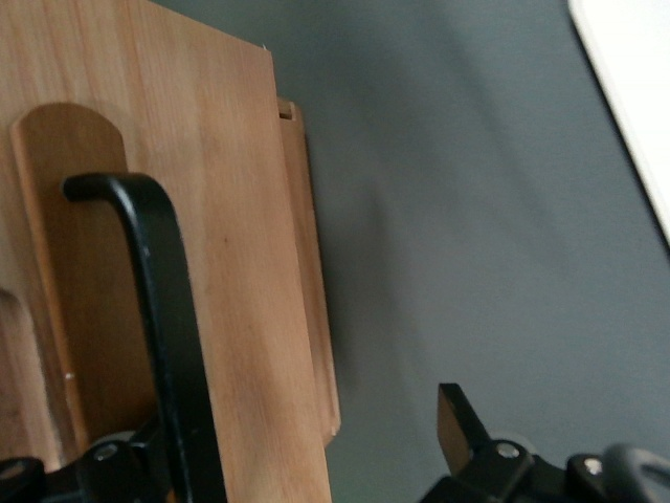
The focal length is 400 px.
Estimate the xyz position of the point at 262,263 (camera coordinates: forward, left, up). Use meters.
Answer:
(0.194, 0.037, -0.006)

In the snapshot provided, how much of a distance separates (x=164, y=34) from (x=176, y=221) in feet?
0.321

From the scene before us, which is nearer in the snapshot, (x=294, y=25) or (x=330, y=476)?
(x=294, y=25)

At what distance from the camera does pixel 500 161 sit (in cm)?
31.7

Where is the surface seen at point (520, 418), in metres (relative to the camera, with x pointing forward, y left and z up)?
(0.342, -0.154, -0.142)

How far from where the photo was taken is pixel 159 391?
9.6 cm

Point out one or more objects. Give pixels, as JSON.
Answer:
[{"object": "black wire handle", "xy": [156, 314]}]

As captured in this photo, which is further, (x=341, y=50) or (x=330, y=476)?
(x=330, y=476)

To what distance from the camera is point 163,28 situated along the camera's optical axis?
0.512 ft

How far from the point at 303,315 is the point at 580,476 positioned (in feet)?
0.491

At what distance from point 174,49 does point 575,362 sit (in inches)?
13.32

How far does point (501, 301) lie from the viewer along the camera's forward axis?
334mm

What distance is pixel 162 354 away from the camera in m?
0.095

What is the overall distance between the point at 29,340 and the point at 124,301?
0.086 feet

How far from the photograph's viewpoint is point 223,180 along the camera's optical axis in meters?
0.177

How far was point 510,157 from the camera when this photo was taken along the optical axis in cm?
31.3

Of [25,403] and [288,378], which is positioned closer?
[25,403]

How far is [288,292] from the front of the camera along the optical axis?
208mm
